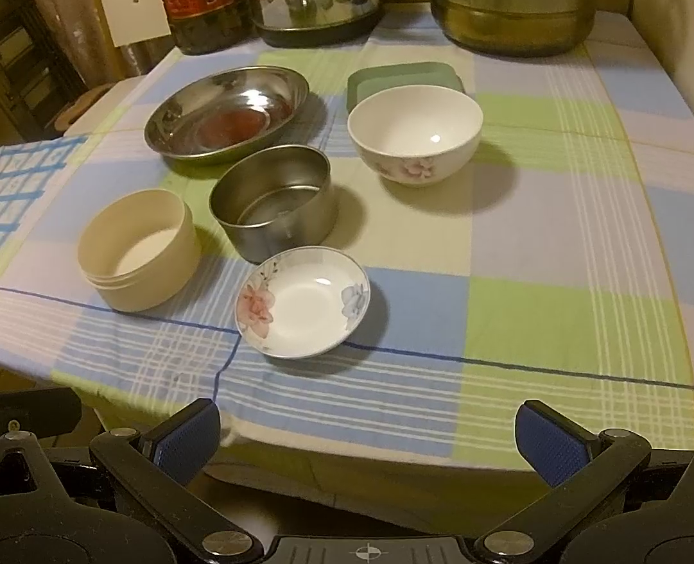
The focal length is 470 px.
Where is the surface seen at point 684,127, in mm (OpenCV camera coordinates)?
(409, -192, 459)

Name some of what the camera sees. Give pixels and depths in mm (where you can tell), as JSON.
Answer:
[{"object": "white flowered bowl", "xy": [415, 133], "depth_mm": 459}, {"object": "steel bowl", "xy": [272, 201], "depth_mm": 471}, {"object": "small flowered saucer", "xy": [302, 301], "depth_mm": 379}, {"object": "cream round tub", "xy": [137, 247], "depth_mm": 460}, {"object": "green tray", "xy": [404, 75]}, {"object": "wide steel plate", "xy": [227, 111], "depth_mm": 599}]

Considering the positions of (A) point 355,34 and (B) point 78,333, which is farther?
(A) point 355,34

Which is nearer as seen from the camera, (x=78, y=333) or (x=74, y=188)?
(x=78, y=333)

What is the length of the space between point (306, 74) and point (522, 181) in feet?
1.24

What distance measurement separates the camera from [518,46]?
57.4 cm

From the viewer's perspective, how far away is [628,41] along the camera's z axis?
61.2 centimetres

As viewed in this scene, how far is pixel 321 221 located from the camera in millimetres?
408

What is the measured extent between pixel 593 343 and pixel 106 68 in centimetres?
248.7

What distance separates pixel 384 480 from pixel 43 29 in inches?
103.75

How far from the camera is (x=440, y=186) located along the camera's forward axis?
1.467ft

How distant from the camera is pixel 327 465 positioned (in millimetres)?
310

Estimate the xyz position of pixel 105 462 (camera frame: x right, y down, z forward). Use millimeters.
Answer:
(-45, 33, 76)

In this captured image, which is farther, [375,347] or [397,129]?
[397,129]

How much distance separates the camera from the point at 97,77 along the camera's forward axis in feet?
6.86

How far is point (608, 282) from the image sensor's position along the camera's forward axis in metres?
0.35

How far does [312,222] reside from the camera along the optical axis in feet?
1.31

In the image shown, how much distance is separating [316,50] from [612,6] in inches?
21.93
